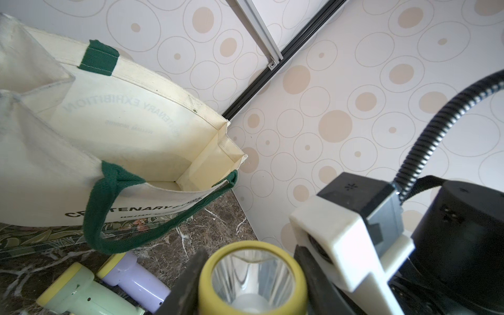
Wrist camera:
(1) How far is the tote bag seen at (137, 122) from my fingertips, in centimeters?
Solution: From the fingertips, the distance to the tote bag seen at (137, 122) comes to 33.7 cm.
